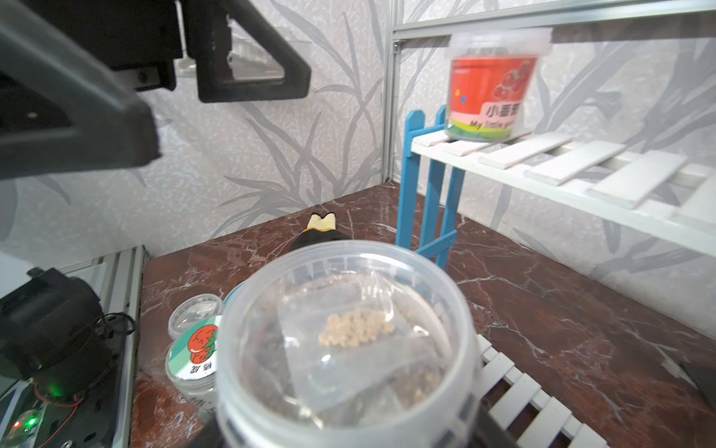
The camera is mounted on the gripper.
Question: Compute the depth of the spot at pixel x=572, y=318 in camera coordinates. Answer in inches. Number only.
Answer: 15.6

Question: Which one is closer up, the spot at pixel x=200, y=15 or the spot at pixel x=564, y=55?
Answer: spot at pixel x=200, y=15

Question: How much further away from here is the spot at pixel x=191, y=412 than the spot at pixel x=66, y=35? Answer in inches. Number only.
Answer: 8.0

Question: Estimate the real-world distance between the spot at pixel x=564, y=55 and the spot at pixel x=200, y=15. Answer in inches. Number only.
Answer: 22.5

